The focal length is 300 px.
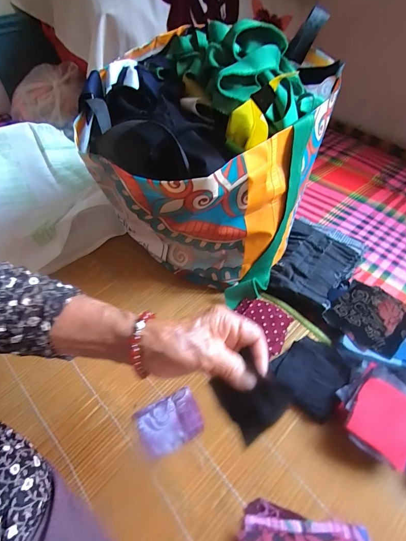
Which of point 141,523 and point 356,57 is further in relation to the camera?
point 356,57

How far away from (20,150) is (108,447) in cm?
61.6

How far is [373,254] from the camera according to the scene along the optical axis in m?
0.57

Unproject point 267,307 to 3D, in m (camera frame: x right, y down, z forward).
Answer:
(0.096, 0.054, 0.446)

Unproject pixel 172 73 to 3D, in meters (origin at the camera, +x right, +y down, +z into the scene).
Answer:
(-0.045, -0.290, 0.429)

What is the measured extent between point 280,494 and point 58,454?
0.910 feet

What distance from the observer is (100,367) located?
436 mm

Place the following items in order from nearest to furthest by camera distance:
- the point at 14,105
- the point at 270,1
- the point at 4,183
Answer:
the point at 4,183 → the point at 14,105 → the point at 270,1

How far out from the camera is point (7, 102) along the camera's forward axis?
2.764 ft

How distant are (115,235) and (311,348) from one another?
0.40 m

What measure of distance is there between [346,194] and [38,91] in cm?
80.9

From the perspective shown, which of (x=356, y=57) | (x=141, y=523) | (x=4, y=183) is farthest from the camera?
(x=356, y=57)

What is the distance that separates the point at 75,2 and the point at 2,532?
105.9cm

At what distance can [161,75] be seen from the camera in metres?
0.43

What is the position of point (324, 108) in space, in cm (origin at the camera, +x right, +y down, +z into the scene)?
(16.0, -21.4, 39.1)

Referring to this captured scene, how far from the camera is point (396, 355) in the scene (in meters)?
0.39

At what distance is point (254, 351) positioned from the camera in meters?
0.27

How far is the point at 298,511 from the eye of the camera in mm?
317

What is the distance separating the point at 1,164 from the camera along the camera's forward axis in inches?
24.32

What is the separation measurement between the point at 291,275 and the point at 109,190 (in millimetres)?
313

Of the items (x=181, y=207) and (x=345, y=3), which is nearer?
(x=181, y=207)

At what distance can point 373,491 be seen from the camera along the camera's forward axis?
1.066 ft
